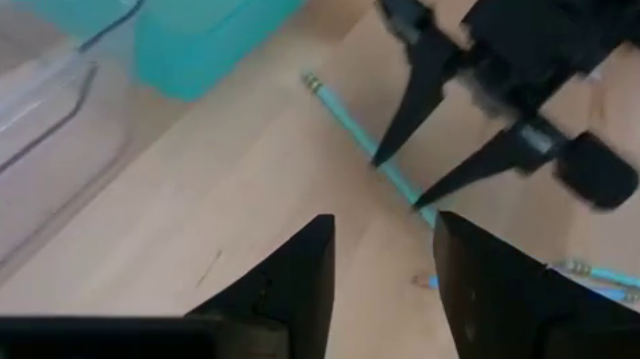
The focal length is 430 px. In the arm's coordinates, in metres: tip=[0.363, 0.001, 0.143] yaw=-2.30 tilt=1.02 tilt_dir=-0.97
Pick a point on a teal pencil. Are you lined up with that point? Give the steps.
Teal pencil: at (353, 127)
Where the gripper would land if lowered straight down: (253, 356)
Offset right in the image ≈ 0.054 m
Offset up in the image ≈ 0.162 m
Image right, in the arm's axes = (cos(yaw), sin(yaw)) = (cos(-2.30), sin(-2.30)) = (-0.666, -0.746)
Image up, in the arm's axes = (-sin(yaw), cos(yaw)) = (0.746, -0.666)
Move = offset right * image right + offset up * image up = 0.054 * (-0.666, -0.746) + 0.162 * (0.746, -0.666) = (0.085, -0.148) m
Target = tip + move = (0.363, 0.001) + (0.085, -0.148) = (0.448, -0.147) m
Distance to move = sqrt(0.085^2 + (-0.148)^2) = 0.171 m
Lined up (within 0.02 m)? 0.171 >= 0.02, so no
